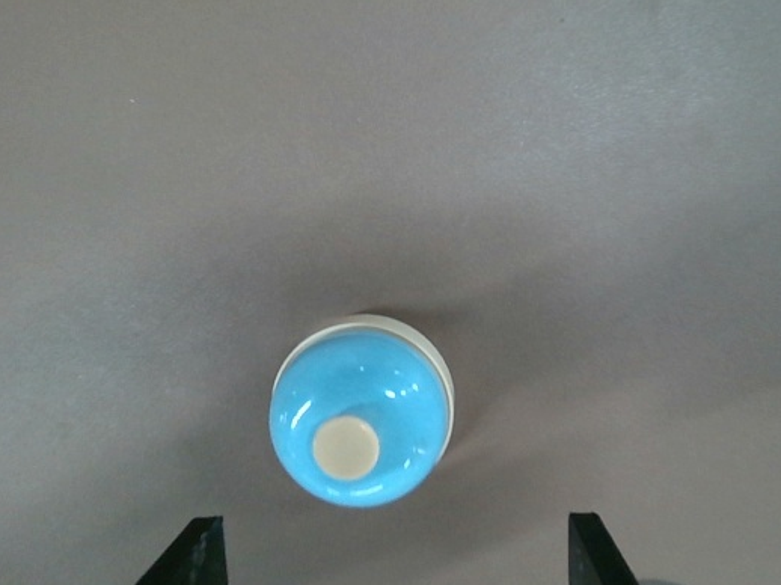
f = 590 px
Prompt: Tell me the distance between the camera and the bell at [359, 416]. Round it.
Response: 17 centimeters.

Prompt: Is my end effector aligned on the bell at [359, 416] inside 1.5 centimeters?
Response: No

